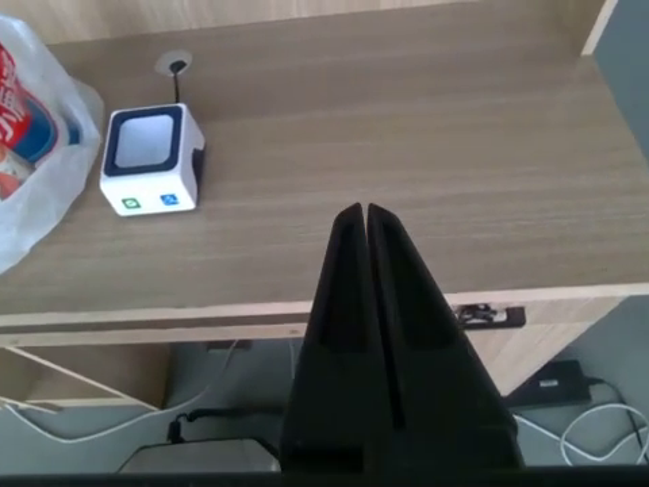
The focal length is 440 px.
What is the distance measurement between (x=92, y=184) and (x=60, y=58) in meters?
0.281

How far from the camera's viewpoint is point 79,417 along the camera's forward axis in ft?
3.505

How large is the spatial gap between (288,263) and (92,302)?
0.675 ft

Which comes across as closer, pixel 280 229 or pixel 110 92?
pixel 280 229

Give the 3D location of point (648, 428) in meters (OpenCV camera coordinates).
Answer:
(0.705, 0.402, 0.951)

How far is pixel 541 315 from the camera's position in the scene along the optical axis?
1.678 feet

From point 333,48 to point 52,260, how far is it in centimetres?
45.5

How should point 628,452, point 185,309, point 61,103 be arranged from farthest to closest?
1. point 628,452
2. point 61,103
3. point 185,309

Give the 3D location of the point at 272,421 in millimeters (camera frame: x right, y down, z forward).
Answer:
(-120, 412, 1022)

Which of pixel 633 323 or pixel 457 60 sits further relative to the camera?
pixel 633 323

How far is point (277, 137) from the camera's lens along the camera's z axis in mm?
547

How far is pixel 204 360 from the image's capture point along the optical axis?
43.68 inches

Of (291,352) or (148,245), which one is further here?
(291,352)

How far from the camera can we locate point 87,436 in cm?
104.5

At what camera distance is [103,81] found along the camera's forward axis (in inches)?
24.88

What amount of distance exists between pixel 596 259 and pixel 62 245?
1.846 ft

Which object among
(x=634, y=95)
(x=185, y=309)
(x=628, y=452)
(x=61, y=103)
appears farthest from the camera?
(x=634, y=95)

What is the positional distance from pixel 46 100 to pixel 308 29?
0.370 m

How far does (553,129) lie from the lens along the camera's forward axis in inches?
20.29

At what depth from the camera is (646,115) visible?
142.1cm

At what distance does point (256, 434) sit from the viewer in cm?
101.1

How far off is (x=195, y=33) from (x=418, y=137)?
1.296 feet

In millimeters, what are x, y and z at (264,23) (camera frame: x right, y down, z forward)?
(-91, -336, 671)
